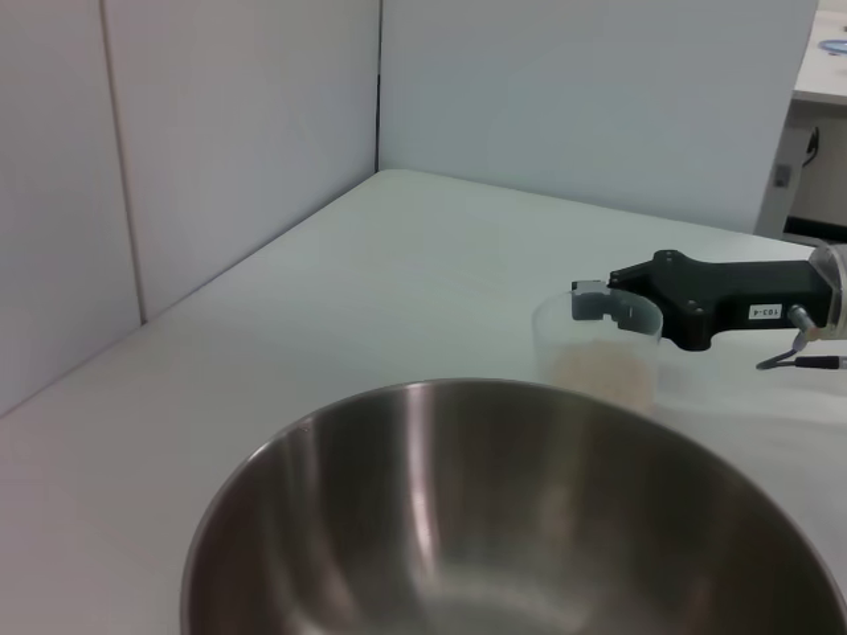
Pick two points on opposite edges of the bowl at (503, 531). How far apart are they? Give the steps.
Physical span: about 22.0 cm
Opposite edges: (209, 507), (777, 507)
Span in the image = 777 - 209 = 568 px
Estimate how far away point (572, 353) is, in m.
0.472
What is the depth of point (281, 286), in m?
0.634
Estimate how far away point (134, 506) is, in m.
0.420
